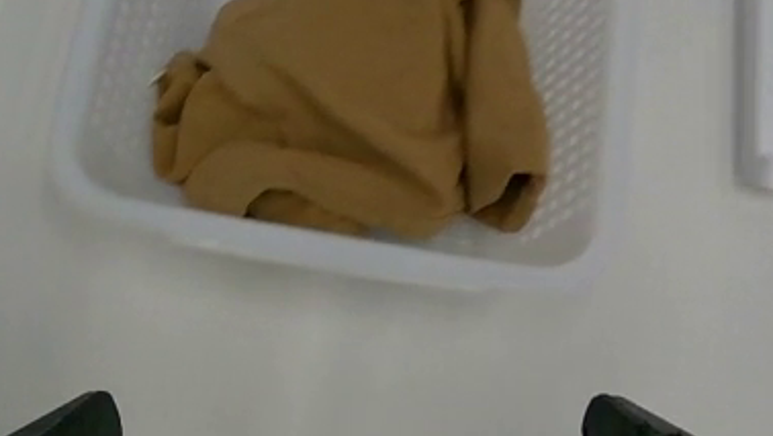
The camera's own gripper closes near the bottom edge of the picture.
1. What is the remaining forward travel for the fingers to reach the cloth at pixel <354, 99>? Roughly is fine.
0.25 m
